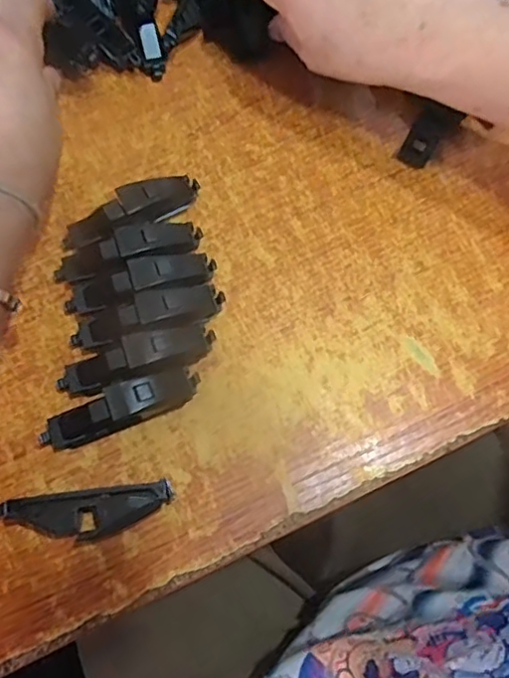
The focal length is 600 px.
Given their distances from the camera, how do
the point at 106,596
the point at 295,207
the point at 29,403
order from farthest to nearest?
the point at 295,207 → the point at 29,403 → the point at 106,596

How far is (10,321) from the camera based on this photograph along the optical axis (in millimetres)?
324

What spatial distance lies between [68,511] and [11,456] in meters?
0.04

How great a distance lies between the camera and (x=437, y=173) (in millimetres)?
369

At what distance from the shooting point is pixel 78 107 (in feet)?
1.22

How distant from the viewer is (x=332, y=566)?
21.39 inches

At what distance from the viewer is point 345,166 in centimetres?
36.8

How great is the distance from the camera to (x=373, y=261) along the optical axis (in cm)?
34.7

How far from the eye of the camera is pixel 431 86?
1.005ft

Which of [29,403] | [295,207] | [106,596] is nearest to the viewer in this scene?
[106,596]

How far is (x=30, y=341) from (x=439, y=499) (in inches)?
12.51

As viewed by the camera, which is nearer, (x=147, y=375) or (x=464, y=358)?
(x=147, y=375)

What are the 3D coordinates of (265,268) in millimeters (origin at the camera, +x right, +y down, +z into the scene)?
(6, -40, 342)

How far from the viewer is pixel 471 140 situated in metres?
0.38

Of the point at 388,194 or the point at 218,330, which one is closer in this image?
the point at 218,330

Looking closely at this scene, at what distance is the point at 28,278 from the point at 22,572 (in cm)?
15.4

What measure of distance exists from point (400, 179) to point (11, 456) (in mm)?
272

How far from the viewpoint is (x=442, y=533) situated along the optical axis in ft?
1.49

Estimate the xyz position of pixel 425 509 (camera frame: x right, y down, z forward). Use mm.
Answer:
(130, 130, 459)

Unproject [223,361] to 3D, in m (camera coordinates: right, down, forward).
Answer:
(-0.017, 0.012, 0.323)

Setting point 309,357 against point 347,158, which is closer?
point 309,357

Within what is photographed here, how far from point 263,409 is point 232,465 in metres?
0.03

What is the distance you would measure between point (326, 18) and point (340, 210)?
0.10 metres
